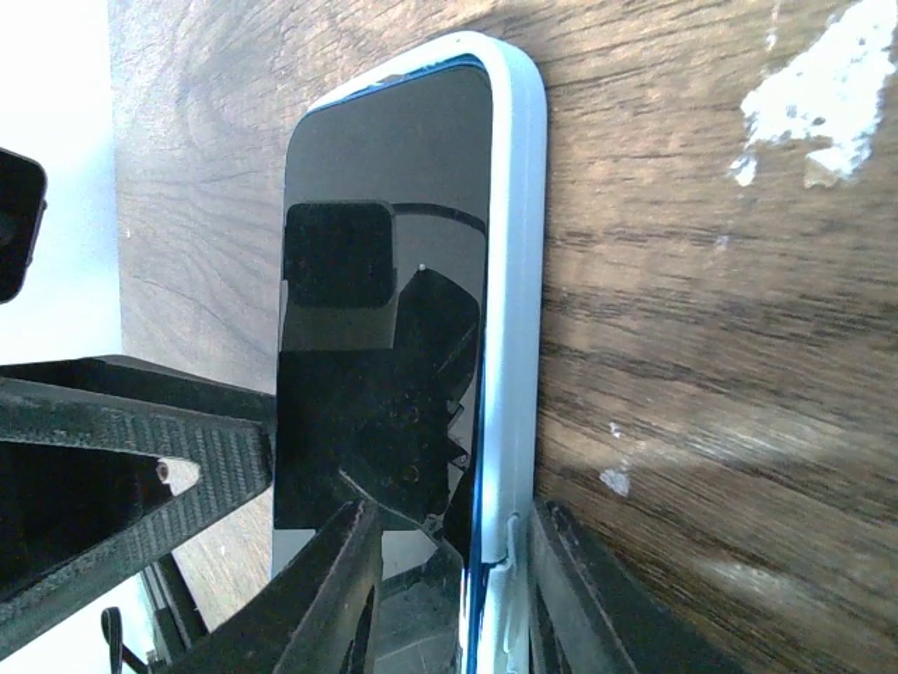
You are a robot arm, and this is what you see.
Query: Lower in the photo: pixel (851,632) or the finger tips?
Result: pixel (851,632)
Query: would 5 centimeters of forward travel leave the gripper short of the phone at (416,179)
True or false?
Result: false
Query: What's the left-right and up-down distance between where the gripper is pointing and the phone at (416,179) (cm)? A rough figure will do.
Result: left by 1 centimeter, then up by 6 centimeters
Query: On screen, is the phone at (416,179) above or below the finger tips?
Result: above
